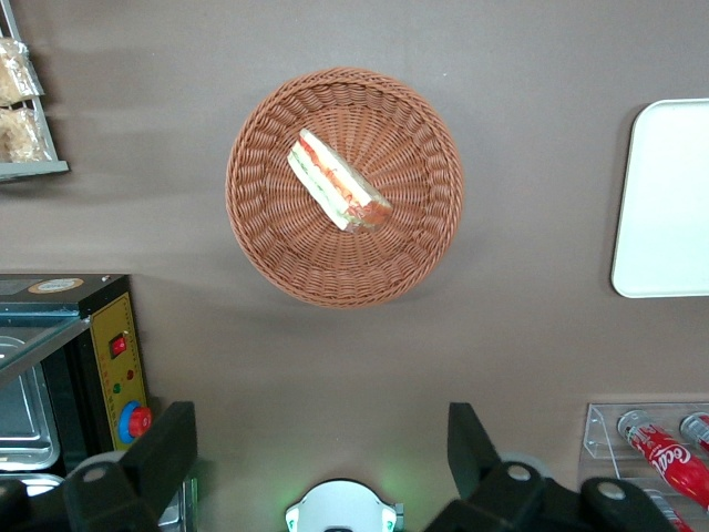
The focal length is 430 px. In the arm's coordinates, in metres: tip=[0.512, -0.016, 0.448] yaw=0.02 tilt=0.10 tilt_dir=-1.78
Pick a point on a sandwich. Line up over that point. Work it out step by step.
Sandwich: at (336, 183)
Where the gripper would land: (353, 226)
Gap right in the picture ≈ -0.016 m
Gap up in the picture ≈ 0.064 m
Picture right, in the arm's axes = (cos(yaw), sin(yaw)) = (cos(0.02), sin(0.02)) = (1.000, 0.020)
Picture up, in the arm's axes = (-sin(yaw), cos(yaw)) = (-0.020, 1.000)
Move = gap right × picture right + gap up × picture up = -0.016 × (1.000, 0.020) + 0.064 × (-0.020, 1.000) = (-0.017, 0.064) m
Goal = tip + move = (0.512, -0.016) + (-0.017, 0.064) = (0.495, 0.048) m
Length of the move = √((-0.017)² + 0.064²) = 0.066 m
Lined up before moving (within 0.02 m)? 0.066 ≥ 0.02, so no
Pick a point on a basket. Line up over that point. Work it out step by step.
Basket: at (266, 237)
Where the gripper would land: (353, 226)
Gap right in the picture ≈ -0.116 m
Gap up in the picture ≈ -0.011 m
Picture right, in the arm's axes = (cos(yaw), sin(yaw)) = (cos(0.02), sin(0.02)) = (1.000, 0.020)
Picture up, in the arm's axes = (-sin(yaw), cos(yaw)) = (-0.020, 1.000)
Move = gap right × picture right + gap up × picture up = -0.116 × (1.000, 0.020) + (-0.011) × (-0.020, 1.000) = (-0.116, -0.013) m
Goal = tip + move = (0.512, -0.016) + (-0.116, -0.013) = (0.396, -0.029) m
Length of the move = √((-0.116)² + (-0.013)²) = 0.117 m
Lined up before moving (within 0.02 m)? 0.117 ≥ 0.02, so no
